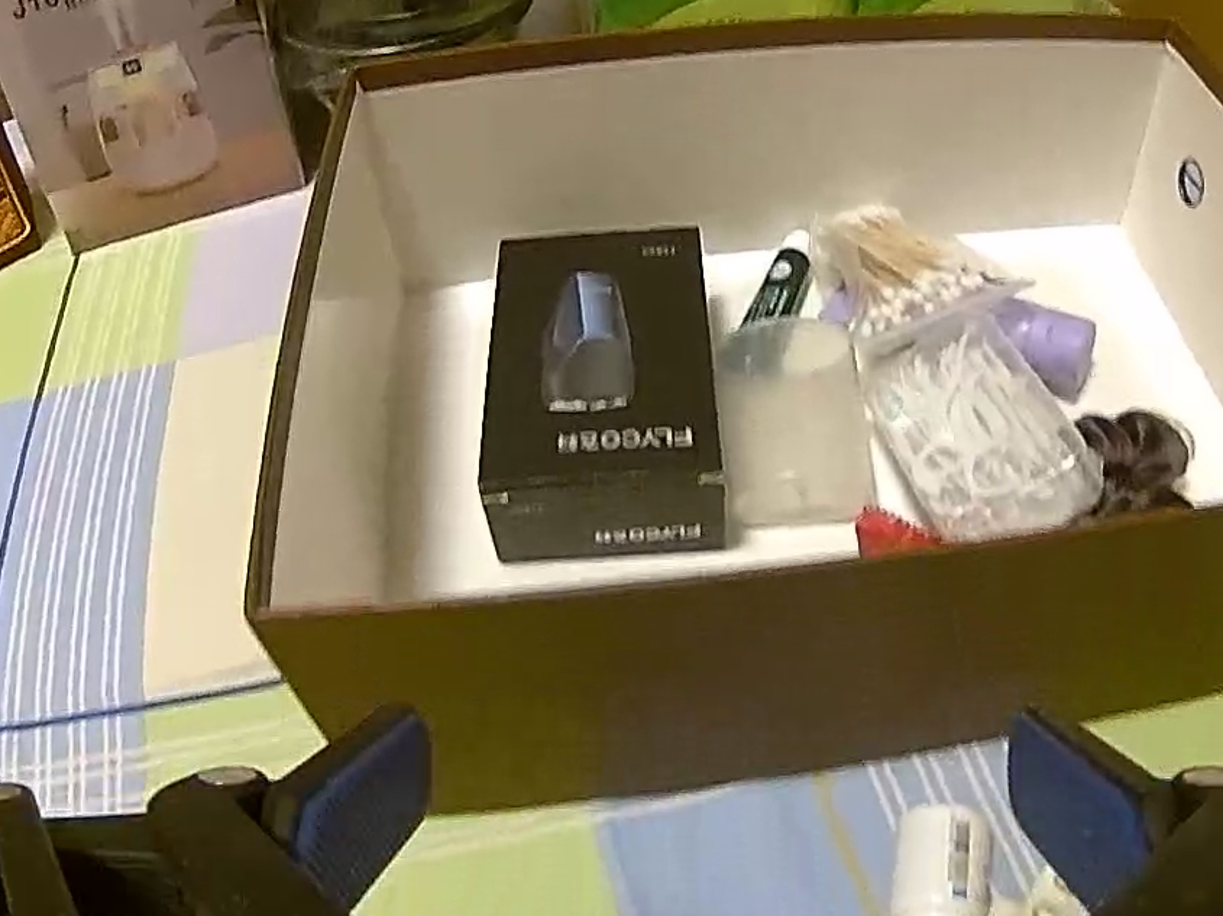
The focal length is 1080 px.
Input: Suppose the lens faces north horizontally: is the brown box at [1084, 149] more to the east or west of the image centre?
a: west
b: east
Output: b
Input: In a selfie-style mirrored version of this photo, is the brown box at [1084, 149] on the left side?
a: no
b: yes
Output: b
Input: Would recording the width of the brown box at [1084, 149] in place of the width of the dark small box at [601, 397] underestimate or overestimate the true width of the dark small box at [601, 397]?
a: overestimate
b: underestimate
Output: a
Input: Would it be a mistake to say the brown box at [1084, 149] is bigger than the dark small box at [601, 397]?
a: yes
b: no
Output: b
